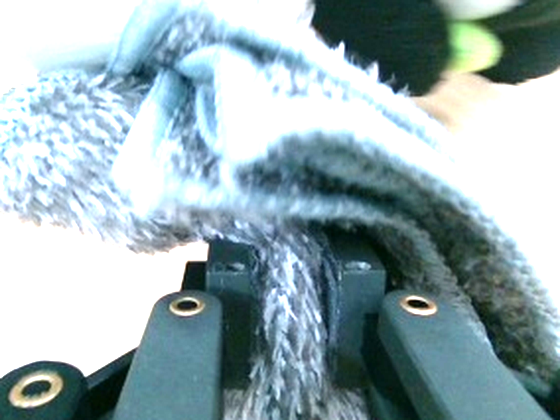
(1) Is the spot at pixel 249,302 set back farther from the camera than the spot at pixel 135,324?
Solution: No
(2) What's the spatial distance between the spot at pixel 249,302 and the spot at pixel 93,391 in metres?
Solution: Somewhere around 0.029 metres.
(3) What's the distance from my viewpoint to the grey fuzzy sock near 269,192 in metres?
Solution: Around 0.076 metres.
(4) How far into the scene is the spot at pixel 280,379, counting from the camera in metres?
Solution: 0.075 metres, roughly.
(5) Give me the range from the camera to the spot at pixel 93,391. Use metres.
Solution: The depth is 0.060 metres.
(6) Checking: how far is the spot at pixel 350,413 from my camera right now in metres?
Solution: Its depth is about 0.078 metres.
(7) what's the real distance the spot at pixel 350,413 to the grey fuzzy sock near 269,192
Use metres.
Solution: About 0.043 metres apart.
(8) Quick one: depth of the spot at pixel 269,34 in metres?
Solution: Close to 0.071 metres.
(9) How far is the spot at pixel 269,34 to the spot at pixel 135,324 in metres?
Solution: roughly 0.123 metres
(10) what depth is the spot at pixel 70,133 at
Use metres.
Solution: Roughly 0.076 metres.
